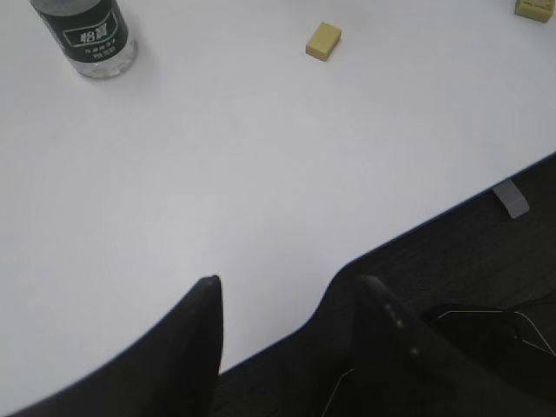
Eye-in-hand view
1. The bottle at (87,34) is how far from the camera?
~32.5 centimetres
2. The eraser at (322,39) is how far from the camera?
~38.5 centimetres
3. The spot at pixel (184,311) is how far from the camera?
~9.6 centimetres
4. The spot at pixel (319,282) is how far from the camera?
~31.1 centimetres
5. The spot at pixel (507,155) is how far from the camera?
~35.4 centimetres
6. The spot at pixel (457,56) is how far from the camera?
~39.4 centimetres
